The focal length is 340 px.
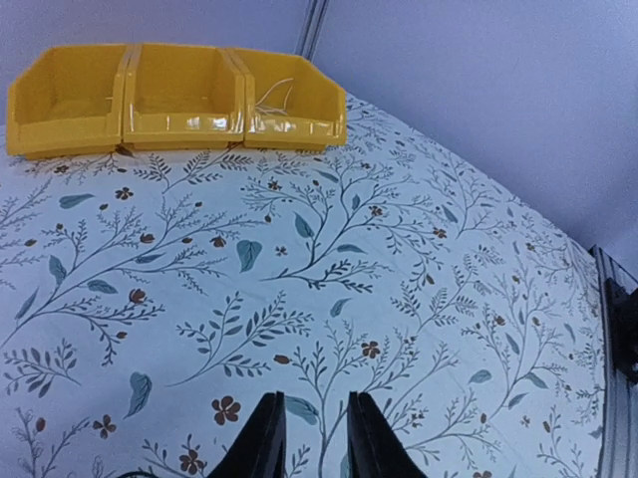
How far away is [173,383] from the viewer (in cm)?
16.6

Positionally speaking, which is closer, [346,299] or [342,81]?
[346,299]

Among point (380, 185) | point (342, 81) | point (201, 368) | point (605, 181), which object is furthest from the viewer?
point (342, 81)

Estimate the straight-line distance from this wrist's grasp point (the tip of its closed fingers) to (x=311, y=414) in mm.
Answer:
98

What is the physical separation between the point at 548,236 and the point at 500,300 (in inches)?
9.31

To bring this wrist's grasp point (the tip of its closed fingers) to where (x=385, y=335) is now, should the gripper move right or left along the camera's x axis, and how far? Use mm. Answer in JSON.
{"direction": "right", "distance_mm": 50}

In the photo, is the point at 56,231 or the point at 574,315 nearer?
the point at 56,231

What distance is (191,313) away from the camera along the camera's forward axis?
20.3cm

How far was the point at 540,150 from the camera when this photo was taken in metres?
0.497

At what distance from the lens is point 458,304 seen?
276mm

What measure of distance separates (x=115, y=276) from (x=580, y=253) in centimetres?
61.8

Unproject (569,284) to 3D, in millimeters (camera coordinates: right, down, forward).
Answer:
(335, 66, 359)

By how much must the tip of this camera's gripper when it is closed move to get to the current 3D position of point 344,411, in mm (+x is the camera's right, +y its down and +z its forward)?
(17, 53, 89)

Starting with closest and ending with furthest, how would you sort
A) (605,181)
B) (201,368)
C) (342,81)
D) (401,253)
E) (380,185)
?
(201,368) < (401,253) < (380,185) < (605,181) < (342,81)

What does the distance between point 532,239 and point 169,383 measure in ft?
1.528

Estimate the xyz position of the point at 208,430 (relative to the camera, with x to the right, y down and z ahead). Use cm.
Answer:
(-5.6, 10.4, 15.3)

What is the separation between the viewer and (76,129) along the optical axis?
24.7 cm

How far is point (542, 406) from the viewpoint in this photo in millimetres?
213

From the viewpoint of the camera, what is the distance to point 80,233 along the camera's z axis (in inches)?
8.53

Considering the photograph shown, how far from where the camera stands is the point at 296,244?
0.277 meters

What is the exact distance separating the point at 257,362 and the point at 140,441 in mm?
84

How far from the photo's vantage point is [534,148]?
1.649 ft

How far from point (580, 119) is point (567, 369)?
0.424m

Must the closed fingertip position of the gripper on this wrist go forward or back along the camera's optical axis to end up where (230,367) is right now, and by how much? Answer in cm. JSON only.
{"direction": "forward", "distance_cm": 9.1}

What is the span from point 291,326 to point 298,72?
14.55 inches

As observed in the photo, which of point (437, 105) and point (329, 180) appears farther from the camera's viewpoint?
point (437, 105)

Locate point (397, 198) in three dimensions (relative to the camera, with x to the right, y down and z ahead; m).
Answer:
(0.092, -0.041, 0.376)
